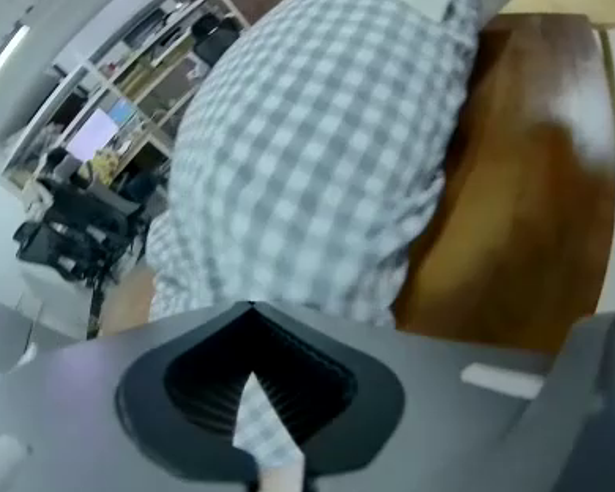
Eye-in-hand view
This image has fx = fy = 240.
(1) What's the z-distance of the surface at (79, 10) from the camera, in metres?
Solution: ~1.092 m
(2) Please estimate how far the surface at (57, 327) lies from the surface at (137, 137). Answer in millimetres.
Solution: ~1718 mm
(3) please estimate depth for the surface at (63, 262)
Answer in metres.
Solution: ~1.397 m
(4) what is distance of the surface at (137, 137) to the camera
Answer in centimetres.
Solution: ~154.6 cm
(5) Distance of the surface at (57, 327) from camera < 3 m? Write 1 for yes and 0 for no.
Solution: 1
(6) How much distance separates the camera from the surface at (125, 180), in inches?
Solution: ~54.8 in
